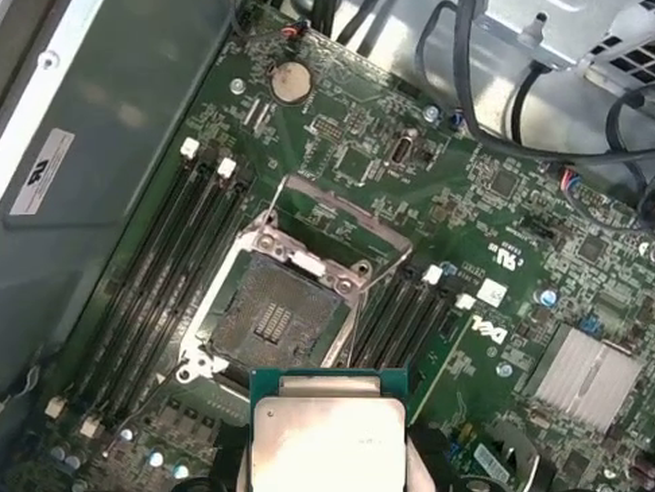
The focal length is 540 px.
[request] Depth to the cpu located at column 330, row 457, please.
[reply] about 15.0 centimeters
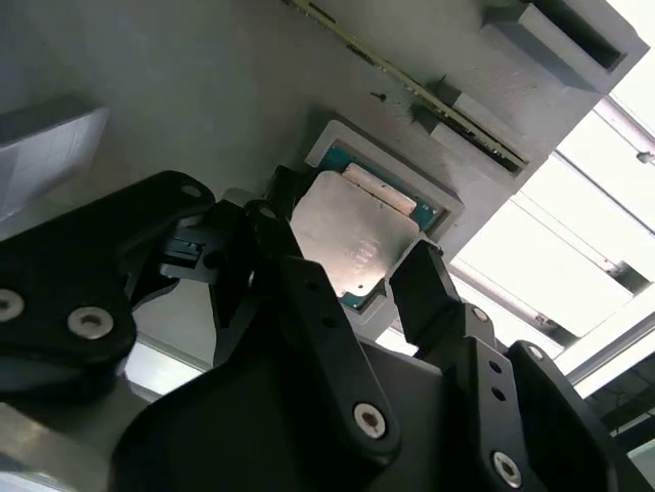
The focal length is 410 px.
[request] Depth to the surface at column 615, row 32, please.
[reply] about 10.8 centimeters
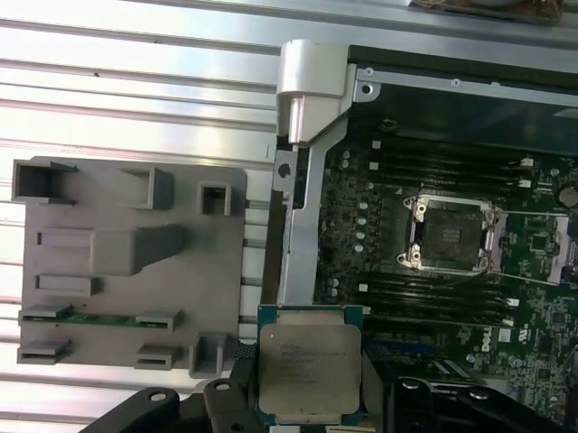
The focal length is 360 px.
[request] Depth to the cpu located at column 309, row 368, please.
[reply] about 14.9 centimeters
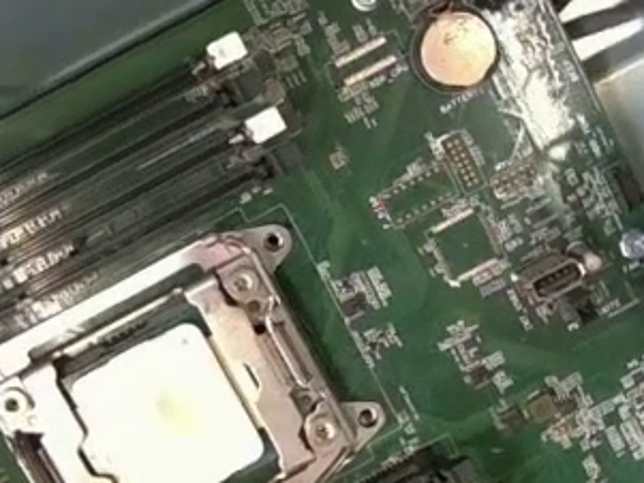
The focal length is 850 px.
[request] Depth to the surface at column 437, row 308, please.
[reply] about 23.9 centimeters
